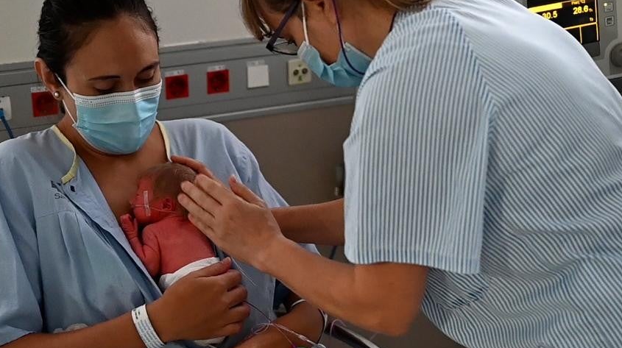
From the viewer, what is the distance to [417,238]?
1.18 m

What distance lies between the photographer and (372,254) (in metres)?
1.19

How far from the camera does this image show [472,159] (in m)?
1.17

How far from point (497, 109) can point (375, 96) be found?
156mm

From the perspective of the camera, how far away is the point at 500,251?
127 cm

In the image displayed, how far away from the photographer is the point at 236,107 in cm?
239

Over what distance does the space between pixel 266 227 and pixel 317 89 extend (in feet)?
3.51

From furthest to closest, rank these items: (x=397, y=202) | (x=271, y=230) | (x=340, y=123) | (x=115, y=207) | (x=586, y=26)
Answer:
(x=340, y=123), (x=586, y=26), (x=115, y=207), (x=271, y=230), (x=397, y=202)

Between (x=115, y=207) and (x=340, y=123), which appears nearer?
(x=115, y=207)

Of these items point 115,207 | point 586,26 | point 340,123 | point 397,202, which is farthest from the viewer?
point 340,123

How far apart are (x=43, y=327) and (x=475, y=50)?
0.88 meters

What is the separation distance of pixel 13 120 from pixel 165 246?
0.70m

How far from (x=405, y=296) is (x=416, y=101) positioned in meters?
0.26

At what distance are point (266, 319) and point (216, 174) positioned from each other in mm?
301

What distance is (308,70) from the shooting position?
2.40m

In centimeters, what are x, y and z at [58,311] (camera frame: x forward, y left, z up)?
(161, 43, -24)

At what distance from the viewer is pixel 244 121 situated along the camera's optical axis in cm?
241

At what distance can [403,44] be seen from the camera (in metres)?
1.21

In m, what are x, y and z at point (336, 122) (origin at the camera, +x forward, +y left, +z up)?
(2.52, -0.07, 0.14)

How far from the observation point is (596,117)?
4.17 ft

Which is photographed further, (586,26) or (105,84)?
(586,26)

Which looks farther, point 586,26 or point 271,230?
point 586,26

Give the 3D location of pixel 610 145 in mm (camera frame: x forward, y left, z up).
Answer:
(1274, -412, 40)
